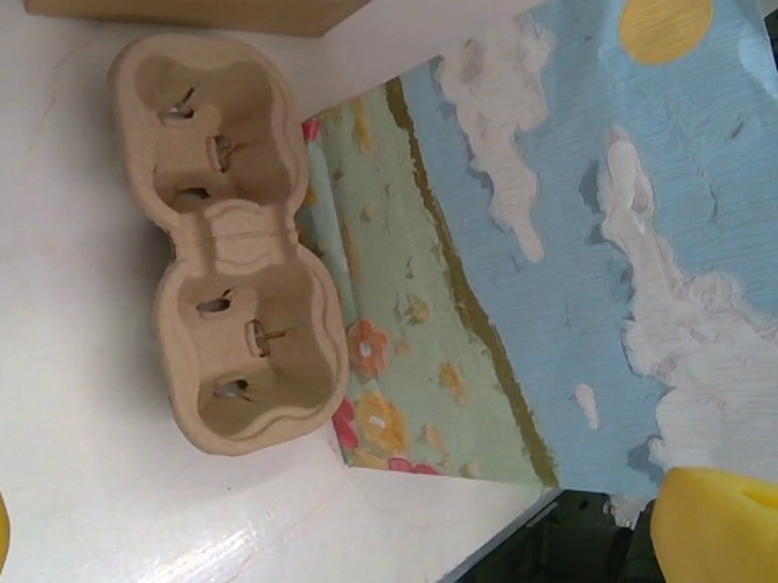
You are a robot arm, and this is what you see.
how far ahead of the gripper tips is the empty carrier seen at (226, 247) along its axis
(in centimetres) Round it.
22
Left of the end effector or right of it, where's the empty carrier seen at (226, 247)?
left
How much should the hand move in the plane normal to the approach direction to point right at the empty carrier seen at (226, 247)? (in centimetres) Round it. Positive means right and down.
-5, 6
